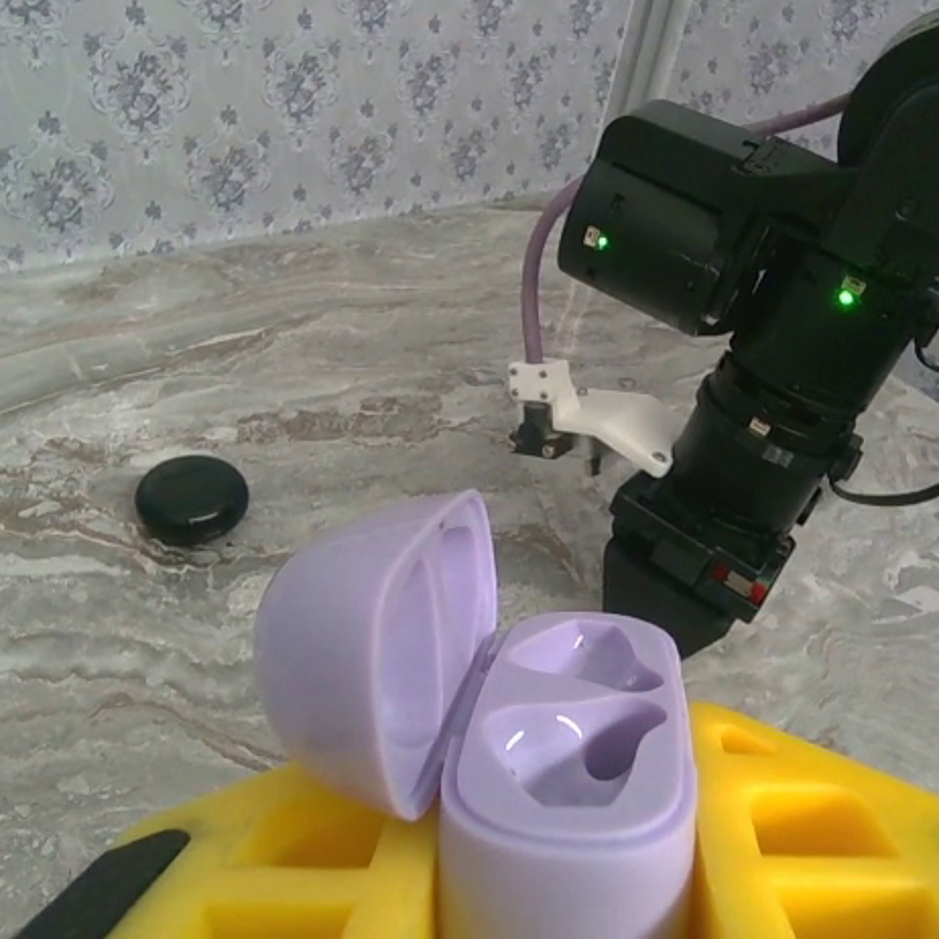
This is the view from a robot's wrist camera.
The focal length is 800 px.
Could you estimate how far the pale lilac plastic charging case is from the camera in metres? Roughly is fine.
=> 0.07 m
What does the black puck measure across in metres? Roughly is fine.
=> 0.05 m
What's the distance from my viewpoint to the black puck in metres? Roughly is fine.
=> 0.37 m
